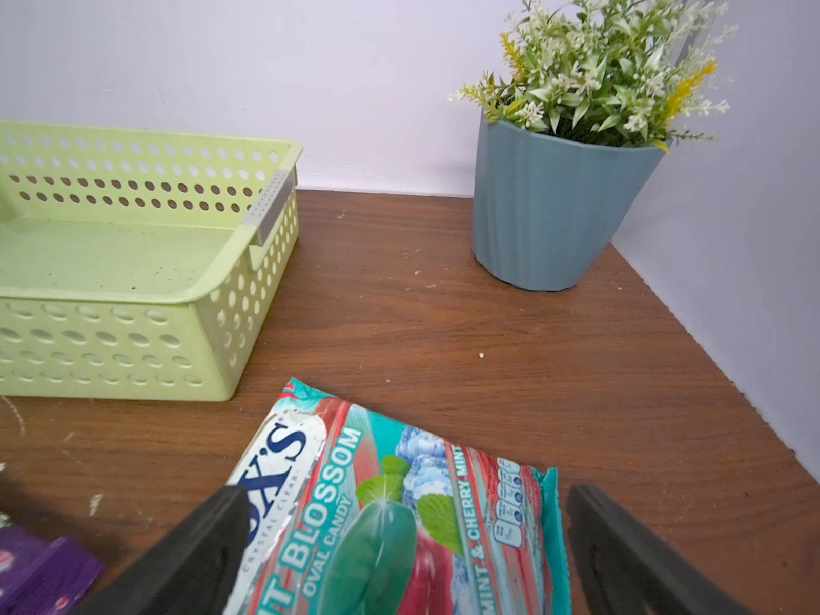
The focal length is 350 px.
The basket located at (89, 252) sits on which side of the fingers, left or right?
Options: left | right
left
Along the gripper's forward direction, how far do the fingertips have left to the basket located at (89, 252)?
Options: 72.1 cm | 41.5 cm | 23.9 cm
23.9 cm
